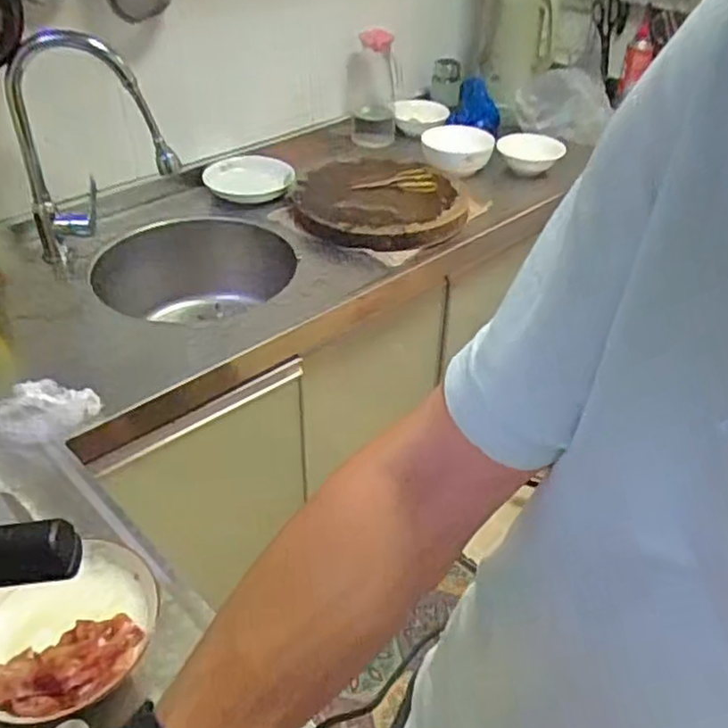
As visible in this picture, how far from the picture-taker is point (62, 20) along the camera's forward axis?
3.636 ft

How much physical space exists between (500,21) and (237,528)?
1.26 metres

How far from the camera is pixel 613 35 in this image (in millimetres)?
1885

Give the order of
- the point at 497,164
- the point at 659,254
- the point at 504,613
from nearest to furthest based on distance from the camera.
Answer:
the point at 659,254
the point at 504,613
the point at 497,164

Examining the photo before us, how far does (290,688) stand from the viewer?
0.31m

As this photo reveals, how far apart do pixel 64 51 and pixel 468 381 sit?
3.048 feet

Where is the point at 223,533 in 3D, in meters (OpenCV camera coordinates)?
(-0.229, 0.279, 1.091)

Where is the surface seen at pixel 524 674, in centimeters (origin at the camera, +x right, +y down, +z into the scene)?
(9.8, 19.1, 40.2)

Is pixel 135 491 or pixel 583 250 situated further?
pixel 135 491

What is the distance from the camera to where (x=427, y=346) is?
1.31 meters

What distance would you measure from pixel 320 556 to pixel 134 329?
32.93 inches

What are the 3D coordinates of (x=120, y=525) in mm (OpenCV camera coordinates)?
(-278, 187, 768)

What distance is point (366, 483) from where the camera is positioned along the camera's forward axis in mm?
333

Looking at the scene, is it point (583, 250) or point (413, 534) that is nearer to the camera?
point (583, 250)

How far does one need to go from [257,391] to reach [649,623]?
816 millimetres

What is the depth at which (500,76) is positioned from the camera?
5.346 feet

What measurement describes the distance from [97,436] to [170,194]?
601mm

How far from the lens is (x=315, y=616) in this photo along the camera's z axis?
12.36 inches

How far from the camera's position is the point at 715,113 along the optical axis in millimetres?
238

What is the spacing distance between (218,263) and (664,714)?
1.19 metres

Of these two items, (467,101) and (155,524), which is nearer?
(155,524)

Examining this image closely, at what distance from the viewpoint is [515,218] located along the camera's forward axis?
1384 millimetres

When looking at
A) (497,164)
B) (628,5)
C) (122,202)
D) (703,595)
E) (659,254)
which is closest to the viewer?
(659,254)
